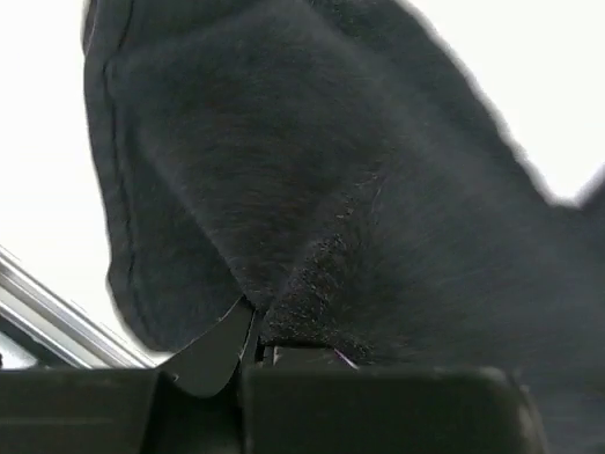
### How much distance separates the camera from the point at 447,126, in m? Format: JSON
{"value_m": 0.197}

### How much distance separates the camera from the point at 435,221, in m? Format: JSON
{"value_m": 0.187}

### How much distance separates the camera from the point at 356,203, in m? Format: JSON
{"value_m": 0.181}

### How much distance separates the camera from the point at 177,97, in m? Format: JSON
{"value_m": 0.190}

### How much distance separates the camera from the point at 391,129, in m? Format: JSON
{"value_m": 0.184}

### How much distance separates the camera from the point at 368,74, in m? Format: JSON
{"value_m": 0.183}

